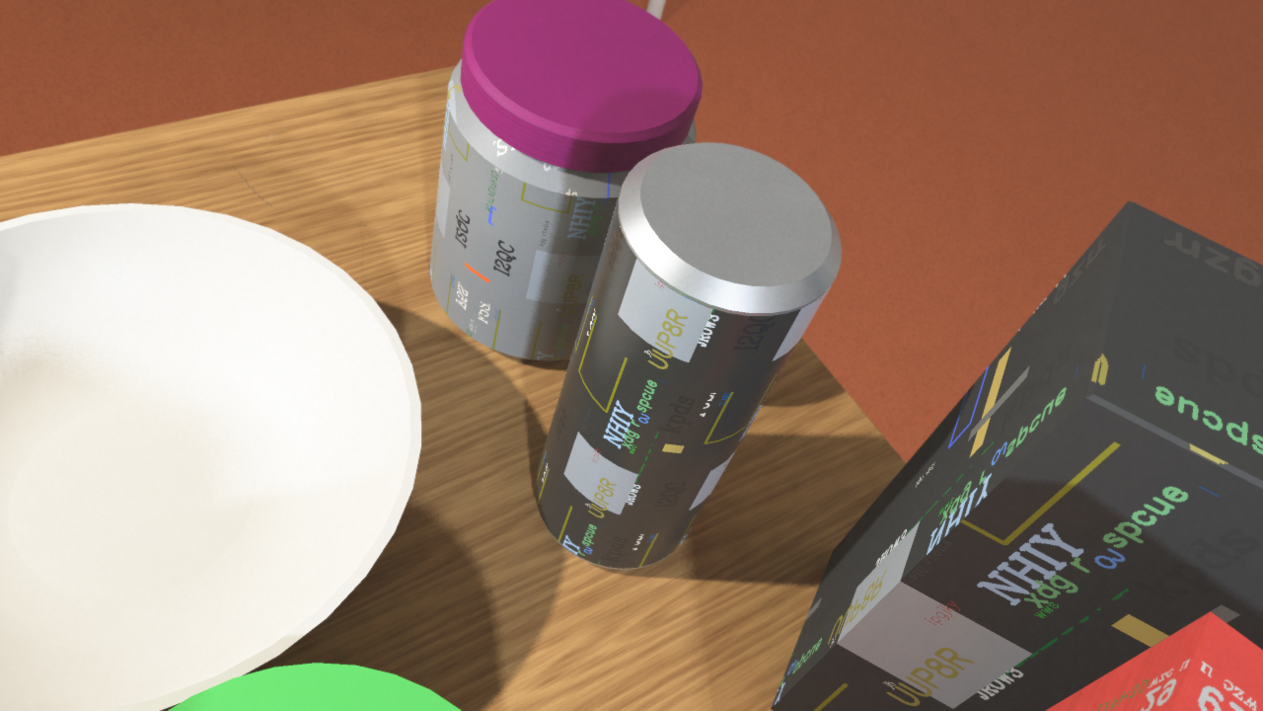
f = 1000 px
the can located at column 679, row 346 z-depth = 224mm.
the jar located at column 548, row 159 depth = 282mm.
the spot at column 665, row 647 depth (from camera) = 302mm.
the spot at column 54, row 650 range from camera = 255mm.
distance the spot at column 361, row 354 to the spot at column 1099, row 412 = 210mm.
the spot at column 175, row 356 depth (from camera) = 316mm.
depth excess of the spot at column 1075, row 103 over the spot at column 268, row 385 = 1672mm.
